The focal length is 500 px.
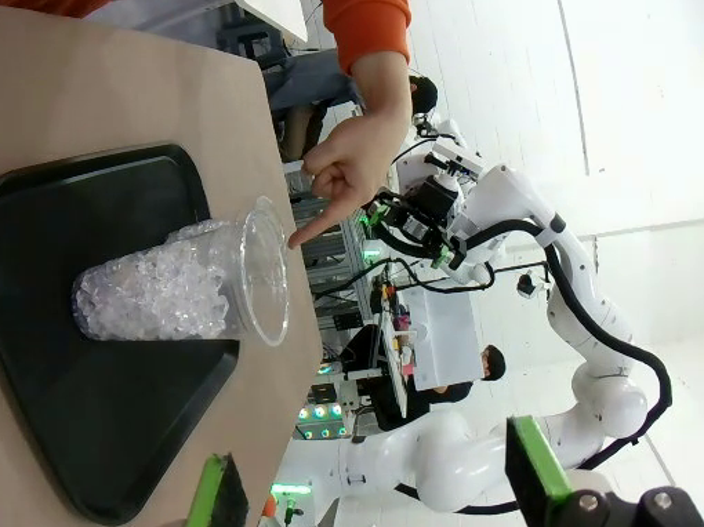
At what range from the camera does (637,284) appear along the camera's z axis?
12.002ft

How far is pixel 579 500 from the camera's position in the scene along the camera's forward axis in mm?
93

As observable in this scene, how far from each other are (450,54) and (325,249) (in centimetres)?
191.7

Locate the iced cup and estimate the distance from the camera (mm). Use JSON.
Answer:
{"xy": [177, 287], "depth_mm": 308}

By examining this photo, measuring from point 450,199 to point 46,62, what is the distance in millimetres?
513

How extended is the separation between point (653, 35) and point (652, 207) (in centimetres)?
138.9

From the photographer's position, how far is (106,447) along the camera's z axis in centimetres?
34.3

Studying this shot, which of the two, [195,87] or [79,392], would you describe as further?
[195,87]

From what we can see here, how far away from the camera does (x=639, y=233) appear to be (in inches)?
139.53

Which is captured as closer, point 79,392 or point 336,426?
point 79,392

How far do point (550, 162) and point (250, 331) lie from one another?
3.767m

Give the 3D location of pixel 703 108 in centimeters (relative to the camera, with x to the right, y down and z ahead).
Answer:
(272.1, -129.9, 309.7)

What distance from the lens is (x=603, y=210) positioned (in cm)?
359.2

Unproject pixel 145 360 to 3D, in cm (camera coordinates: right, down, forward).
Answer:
(-18.8, 8.5, 41.9)

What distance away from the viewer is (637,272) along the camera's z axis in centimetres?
363.2

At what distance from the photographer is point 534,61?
343.0 centimetres

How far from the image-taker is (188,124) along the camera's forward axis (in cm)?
56.6

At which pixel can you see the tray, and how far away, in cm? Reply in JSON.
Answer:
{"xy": [53, 398], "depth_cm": 29.5}

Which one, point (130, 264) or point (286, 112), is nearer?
point (130, 264)
